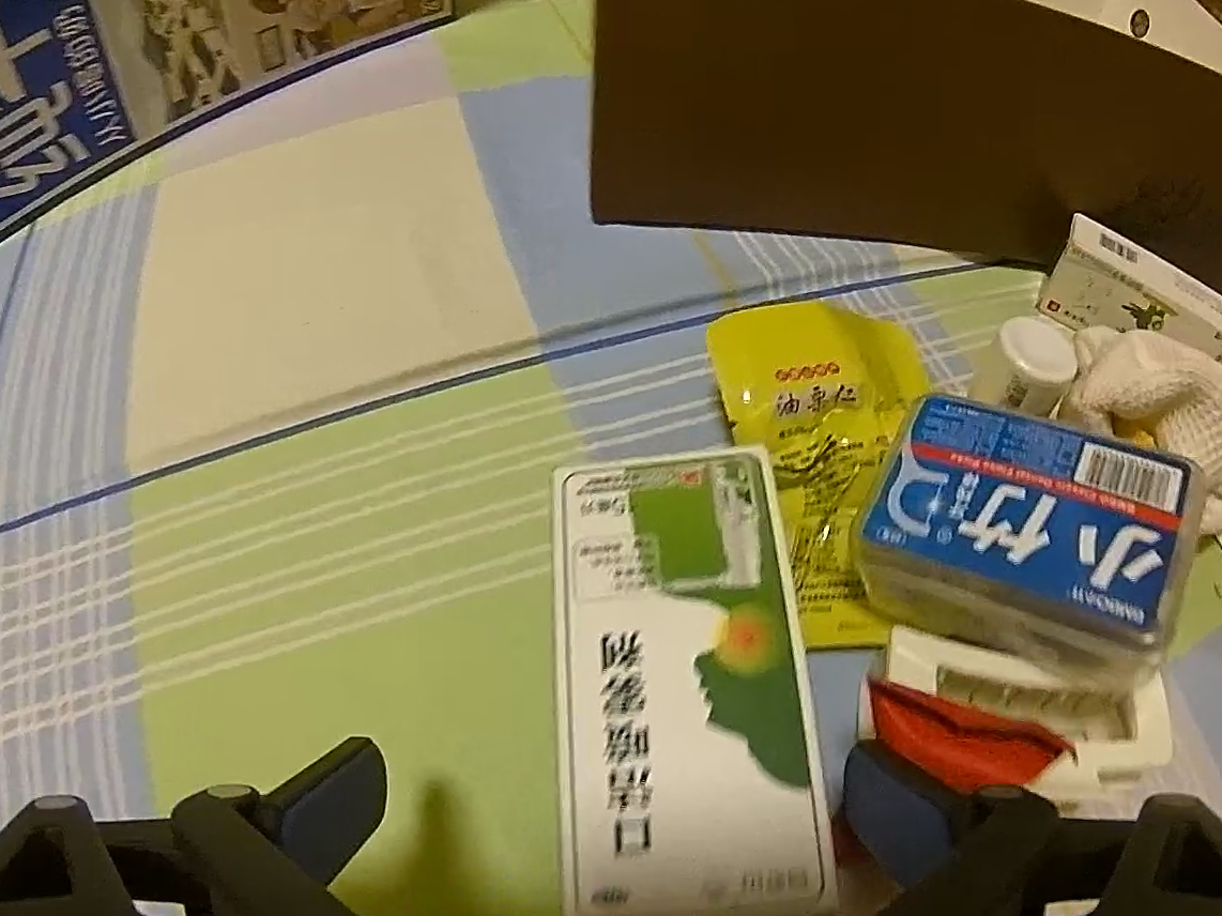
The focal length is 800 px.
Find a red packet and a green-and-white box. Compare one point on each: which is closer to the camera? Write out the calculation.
Red packet: pixel (956, 726), depth ≈ 14.5 cm
Green-and-white box: pixel (689, 689), depth ≈ 16.8 cm
Comparison: 14.5 < 16.8
Closer to the camera: red packet
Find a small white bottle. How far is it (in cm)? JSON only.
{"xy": [1035, 357], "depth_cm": 20.7}
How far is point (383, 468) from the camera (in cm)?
23.2
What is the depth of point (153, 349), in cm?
25.0
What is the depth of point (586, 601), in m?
0.181
